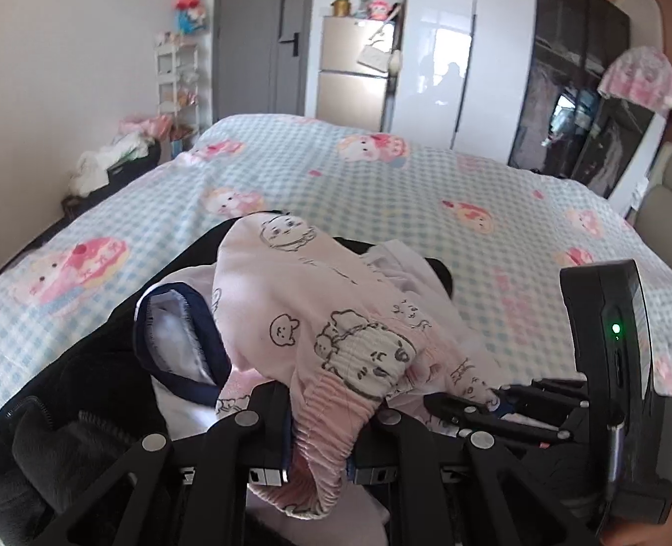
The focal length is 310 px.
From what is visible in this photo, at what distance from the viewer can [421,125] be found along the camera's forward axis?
1682mm

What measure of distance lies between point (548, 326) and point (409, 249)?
29.9cm

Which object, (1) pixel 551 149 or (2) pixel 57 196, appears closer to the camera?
(2) pixel 57 196

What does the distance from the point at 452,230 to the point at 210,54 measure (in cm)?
262.0

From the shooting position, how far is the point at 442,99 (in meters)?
1.542

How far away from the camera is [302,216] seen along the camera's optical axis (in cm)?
58.5

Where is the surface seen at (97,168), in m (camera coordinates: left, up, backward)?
(1.218, 0.554, -1.154)

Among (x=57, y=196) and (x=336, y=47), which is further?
(x=336, y=47)

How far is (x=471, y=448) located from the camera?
63 mm

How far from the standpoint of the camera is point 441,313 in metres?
0.336

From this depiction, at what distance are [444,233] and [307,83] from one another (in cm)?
201.2

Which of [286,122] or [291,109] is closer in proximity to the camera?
[286,122]

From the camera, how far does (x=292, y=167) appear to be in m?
0.744

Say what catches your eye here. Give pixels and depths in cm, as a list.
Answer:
- bed [371, 189]: 69.2 cm

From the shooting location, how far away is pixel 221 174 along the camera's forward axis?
68.9cm

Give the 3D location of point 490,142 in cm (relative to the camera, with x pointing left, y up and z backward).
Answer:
(-98.1, 81.6, -161.3)

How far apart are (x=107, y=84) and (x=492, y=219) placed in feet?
7.061

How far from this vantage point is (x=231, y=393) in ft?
0.359
